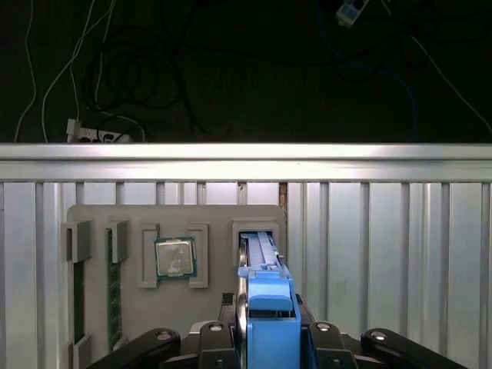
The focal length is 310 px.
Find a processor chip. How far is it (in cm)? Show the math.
Location: (174, 253)
Opposite edges: (156, 259), (194, 256)
Size in the image = √((194 - 156)² + (259 - 256)²) = 38 px
True size ≈ 3.5 cm
Distance = focal length · true size / size in the image = 310 · 3.5 / 38 = 28.6 cm
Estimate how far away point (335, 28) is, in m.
1.109
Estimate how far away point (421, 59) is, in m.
1.113
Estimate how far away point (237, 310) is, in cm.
13.0
